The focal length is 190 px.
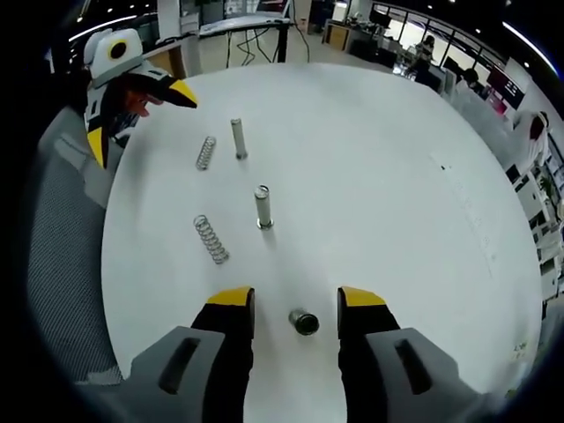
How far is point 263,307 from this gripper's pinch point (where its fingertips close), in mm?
45

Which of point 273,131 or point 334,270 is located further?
point 273,131

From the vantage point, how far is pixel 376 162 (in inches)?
9.95

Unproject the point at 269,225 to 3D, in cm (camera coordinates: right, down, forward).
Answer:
(-2.0, 1.6, 18.7)

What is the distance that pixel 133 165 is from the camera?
220mm

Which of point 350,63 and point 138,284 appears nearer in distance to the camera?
point 138,284

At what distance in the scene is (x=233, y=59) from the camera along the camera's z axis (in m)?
2.054

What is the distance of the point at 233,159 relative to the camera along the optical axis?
0.232 metres

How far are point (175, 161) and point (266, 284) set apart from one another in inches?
8.16

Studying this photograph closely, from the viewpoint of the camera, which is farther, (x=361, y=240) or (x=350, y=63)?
(x=350, y=63)

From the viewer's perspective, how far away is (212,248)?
0.562 ft

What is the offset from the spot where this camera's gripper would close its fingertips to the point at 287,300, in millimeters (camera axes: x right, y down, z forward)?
(-6, 22, 29)

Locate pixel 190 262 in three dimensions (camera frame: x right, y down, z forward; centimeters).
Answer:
(-9.9, 5.3, 16.3)

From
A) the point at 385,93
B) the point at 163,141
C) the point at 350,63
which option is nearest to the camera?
the point at 163,141

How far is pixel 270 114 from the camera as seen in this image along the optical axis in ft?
0.956

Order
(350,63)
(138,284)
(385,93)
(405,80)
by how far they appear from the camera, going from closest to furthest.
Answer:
1. (138,284)
2. (385,93)
3. (405,80)
4. (350,63)

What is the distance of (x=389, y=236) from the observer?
194 mm

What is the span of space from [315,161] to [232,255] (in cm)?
15.6

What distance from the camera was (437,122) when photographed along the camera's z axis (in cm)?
39.0

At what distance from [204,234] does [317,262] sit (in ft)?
0.388

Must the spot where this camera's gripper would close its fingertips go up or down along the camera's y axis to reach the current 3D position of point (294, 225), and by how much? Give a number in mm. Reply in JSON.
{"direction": "up", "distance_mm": 45}

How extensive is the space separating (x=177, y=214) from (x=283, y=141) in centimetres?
17.2

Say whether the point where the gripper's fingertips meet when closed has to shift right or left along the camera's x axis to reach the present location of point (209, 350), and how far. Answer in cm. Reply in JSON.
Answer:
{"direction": "left", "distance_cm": 3.3}

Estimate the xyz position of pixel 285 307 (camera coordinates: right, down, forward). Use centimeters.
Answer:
(-0.4, 8.9, 15.1)

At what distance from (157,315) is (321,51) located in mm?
4764

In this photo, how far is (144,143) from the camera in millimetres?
246

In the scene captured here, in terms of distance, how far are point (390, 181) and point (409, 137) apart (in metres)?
0.160
